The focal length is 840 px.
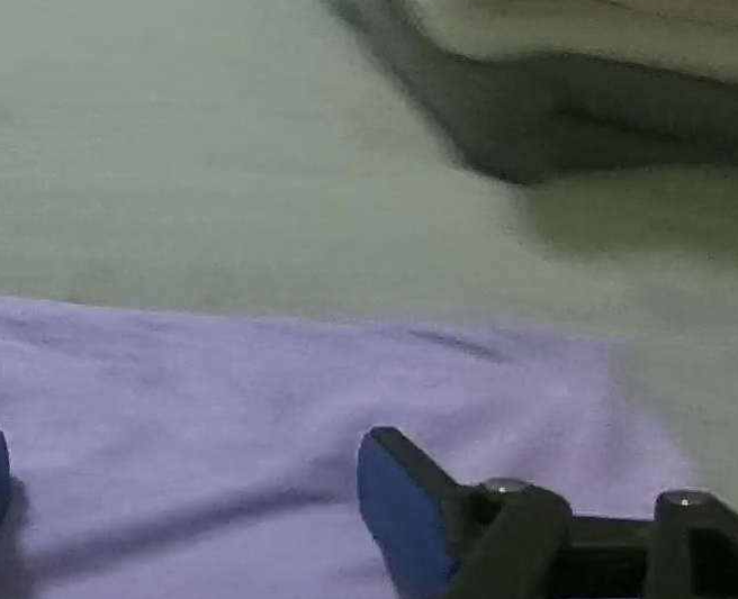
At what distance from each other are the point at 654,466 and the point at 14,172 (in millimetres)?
209

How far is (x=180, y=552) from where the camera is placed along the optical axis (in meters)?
0.15

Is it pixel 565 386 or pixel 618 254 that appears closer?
pixel 565 386

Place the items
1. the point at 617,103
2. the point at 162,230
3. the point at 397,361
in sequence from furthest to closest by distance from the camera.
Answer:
the point at 617,103
the point at 162,230
the point at 397,361

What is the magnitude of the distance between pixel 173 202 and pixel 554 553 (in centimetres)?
19.0

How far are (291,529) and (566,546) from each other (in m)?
0.07

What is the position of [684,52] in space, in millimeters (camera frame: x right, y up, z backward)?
(119, 87, -285)

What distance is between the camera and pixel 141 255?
22.6cm

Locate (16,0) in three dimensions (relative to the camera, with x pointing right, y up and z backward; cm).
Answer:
(-17.8, 15.6, -38.7)

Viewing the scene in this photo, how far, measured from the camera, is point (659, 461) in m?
0.18

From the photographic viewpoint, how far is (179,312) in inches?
8.05

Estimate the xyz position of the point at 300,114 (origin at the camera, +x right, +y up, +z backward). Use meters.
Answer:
(-0.025, 0.070, -0.312)

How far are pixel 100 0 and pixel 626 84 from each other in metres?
0.26

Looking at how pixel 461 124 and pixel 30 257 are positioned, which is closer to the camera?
pixel 30 257

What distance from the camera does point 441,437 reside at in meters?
0.18

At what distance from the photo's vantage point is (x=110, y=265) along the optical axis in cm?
22.0

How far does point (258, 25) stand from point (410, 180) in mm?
150

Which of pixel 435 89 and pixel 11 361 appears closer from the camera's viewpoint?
pixel 11 361

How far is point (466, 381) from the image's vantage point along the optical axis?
194mm

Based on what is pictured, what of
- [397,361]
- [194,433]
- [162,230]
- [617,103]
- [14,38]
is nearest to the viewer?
[194,433]

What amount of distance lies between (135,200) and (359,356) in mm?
97

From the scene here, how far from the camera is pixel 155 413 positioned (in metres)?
0.17

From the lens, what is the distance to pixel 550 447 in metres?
0.18
